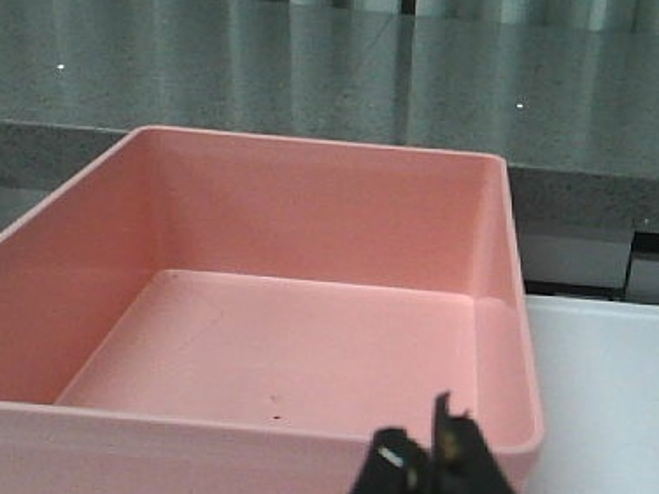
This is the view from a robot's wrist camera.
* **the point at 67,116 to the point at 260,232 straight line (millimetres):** 154
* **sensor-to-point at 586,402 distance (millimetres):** 479
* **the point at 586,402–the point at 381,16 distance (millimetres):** 708
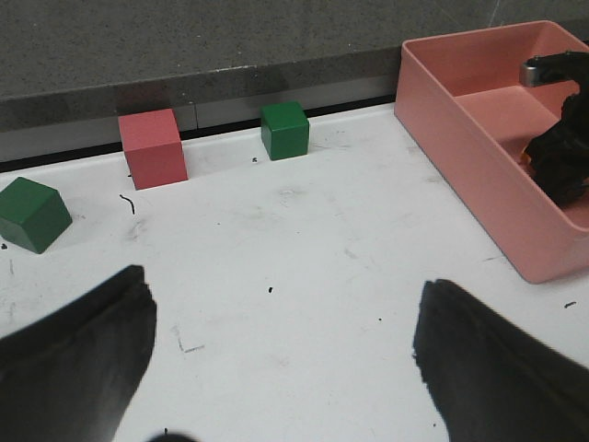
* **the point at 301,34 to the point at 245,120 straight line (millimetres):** 130
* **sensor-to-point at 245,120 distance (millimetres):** 590
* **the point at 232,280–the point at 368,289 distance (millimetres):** 133
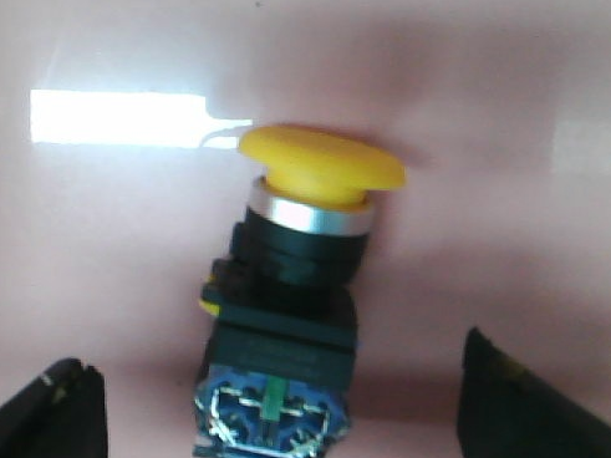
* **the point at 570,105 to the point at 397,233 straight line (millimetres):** 54
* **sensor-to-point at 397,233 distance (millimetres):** 167
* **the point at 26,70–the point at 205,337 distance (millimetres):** 85
